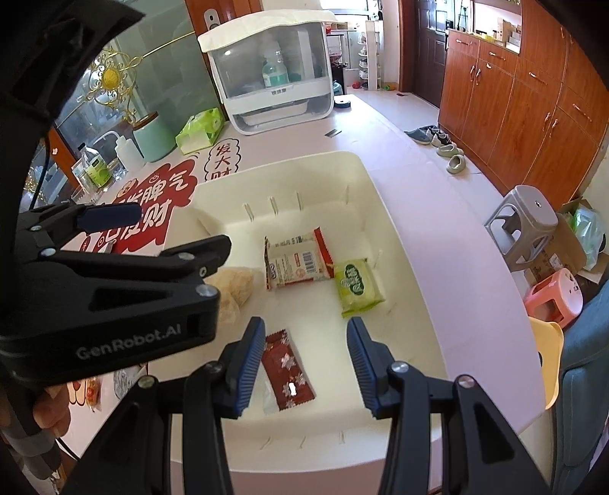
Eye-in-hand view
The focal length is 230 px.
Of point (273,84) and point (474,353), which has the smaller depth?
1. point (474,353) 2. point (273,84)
1.

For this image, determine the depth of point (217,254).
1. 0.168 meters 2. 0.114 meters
2.

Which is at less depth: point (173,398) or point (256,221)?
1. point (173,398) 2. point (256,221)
1.

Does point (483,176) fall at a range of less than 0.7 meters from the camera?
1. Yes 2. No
2.

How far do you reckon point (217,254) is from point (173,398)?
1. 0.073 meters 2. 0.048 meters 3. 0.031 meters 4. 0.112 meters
1.

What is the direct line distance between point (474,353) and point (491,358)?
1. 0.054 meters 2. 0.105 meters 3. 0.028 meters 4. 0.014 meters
3.

